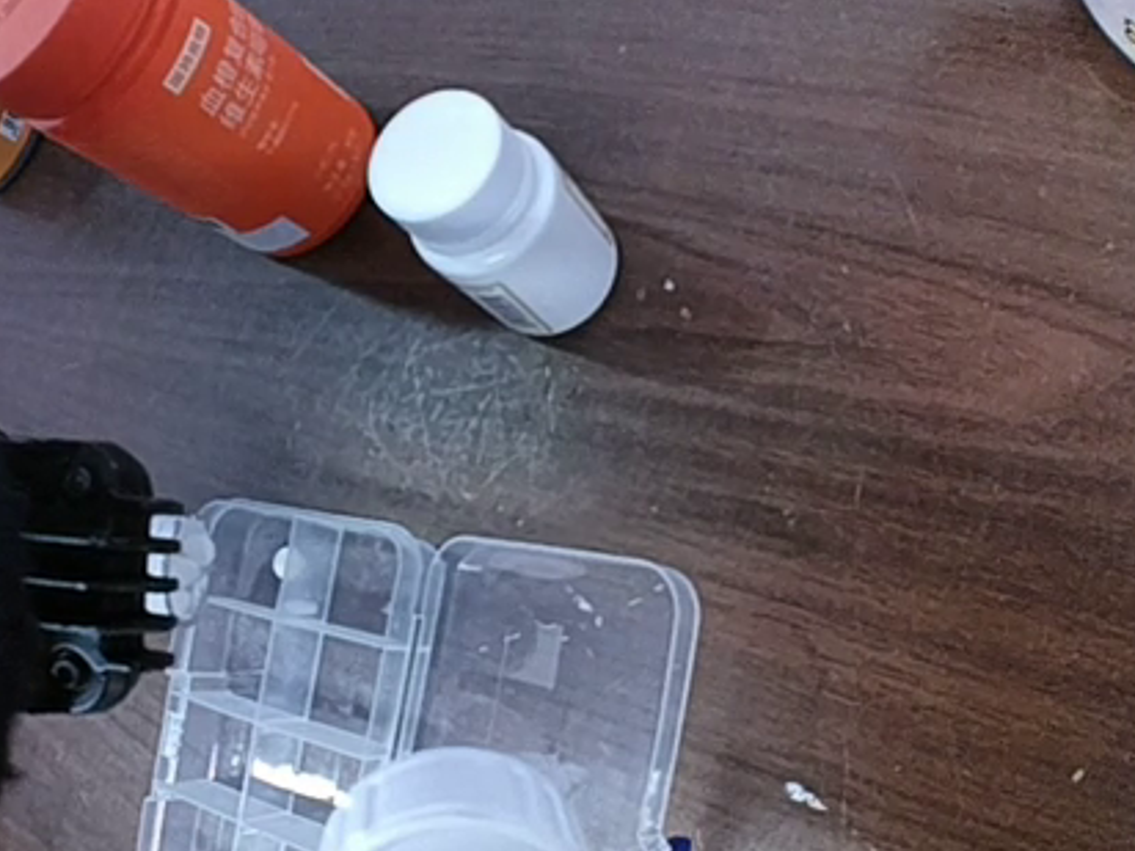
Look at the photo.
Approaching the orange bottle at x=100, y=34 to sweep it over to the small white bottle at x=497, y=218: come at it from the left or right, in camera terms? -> left
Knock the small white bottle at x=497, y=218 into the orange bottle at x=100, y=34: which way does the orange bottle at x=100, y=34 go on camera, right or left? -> left
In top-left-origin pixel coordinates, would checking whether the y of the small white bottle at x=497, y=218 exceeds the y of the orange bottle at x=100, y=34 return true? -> yes
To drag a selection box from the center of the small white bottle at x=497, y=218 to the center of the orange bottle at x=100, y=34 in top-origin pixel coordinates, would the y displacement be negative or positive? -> negative
